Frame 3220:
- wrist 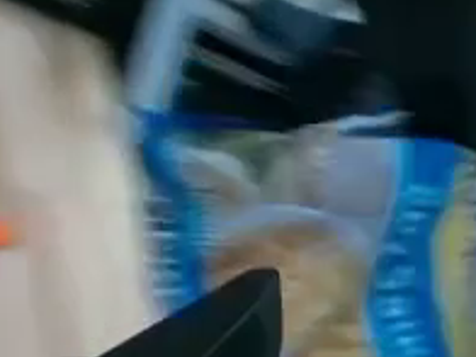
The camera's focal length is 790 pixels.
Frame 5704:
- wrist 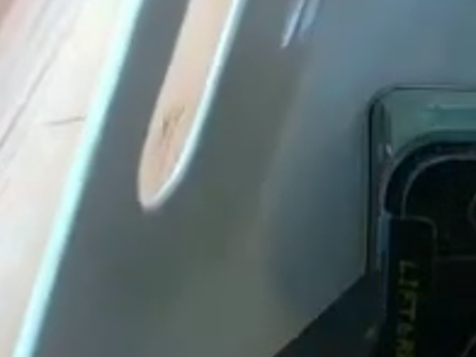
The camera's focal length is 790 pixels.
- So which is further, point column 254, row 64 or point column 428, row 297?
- Point column 254, row 64 is farther.
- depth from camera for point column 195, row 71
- Estimated at 15.2 cm.
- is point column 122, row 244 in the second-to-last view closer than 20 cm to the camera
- no
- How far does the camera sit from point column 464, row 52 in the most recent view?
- The depth is 14.1 cm.
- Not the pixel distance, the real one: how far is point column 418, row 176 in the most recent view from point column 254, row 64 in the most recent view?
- 8.1 cm
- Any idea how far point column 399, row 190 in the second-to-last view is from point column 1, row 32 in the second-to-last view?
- Somewhere around 45.4 cm.
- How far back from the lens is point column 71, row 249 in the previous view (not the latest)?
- Its depth is about 50.0 cm.
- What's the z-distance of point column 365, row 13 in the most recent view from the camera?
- It's 14.4 cm away.
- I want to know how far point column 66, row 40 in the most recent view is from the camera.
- 16.3 cm.
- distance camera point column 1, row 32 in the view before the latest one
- Depth: 58.5 cm.
